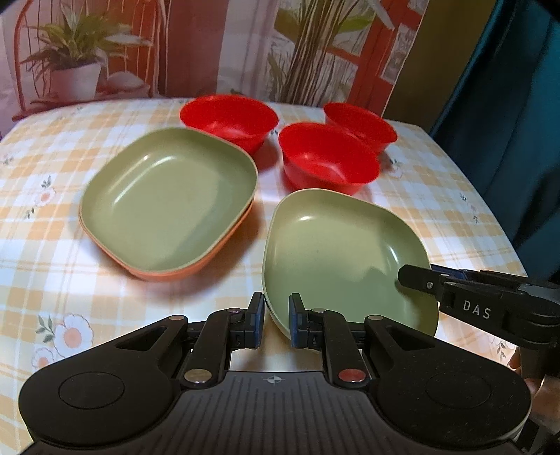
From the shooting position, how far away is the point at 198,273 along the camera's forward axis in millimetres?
214

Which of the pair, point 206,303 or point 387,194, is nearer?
point 206,303

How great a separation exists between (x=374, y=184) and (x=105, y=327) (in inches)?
13.93

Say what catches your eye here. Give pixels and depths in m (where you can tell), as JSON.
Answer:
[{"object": "orange plate", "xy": [168, 275], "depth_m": 0.172}, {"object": "dark teal curtain", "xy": [508, 123]}, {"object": "loose green plate", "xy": [336, 252], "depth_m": 0.220}]

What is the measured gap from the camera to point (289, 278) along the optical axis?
0.20m

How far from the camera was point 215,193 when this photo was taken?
246 mm

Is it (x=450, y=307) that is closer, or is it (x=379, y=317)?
(x=379, y=317)

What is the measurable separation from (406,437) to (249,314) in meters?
0.08

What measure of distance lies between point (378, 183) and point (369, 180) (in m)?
0.08

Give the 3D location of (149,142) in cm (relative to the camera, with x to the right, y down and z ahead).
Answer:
(-13.4, -10.0, 24.5)

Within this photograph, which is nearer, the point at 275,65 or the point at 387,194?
the point at 387,194

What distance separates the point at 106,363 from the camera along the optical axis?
5.6cm

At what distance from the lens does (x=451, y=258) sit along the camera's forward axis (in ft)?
0.93

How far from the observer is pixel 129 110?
361mm

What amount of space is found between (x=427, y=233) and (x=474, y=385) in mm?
302

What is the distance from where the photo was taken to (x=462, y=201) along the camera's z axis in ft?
1.24

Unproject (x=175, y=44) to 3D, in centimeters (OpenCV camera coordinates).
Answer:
(-20.0, -38.5, 39.5)

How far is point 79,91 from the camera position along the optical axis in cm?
40.2
